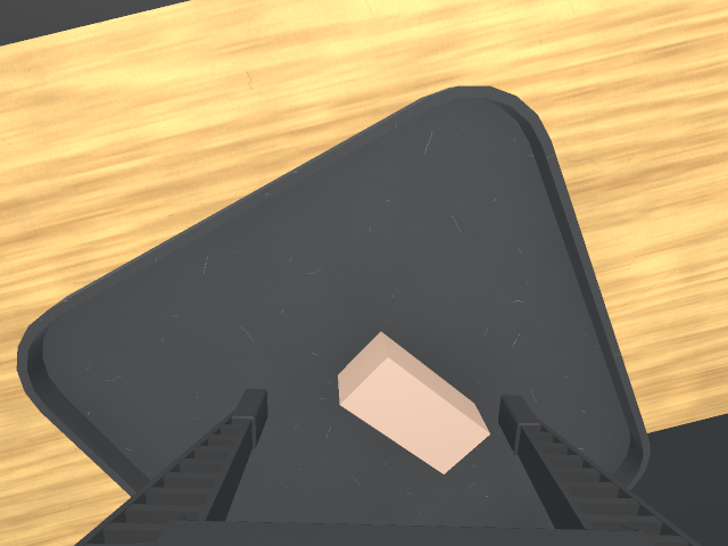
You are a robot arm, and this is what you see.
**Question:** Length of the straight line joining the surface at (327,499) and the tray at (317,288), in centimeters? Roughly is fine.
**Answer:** Roughly 13 centimetres.

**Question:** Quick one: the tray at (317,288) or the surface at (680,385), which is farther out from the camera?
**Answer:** Probably the surface at (680,385).

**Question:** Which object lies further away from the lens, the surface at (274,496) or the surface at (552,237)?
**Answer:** The surface at (274,496), I'd say.

